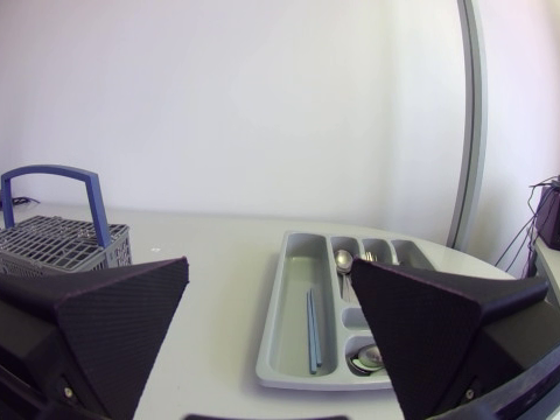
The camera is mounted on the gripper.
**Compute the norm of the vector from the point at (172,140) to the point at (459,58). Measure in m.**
1.061 m

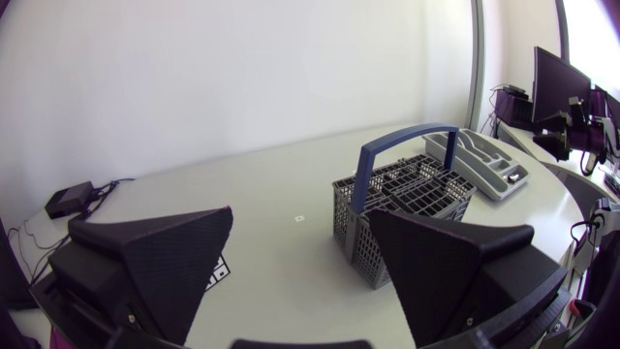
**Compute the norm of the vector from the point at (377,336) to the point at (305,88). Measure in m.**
0.727 m

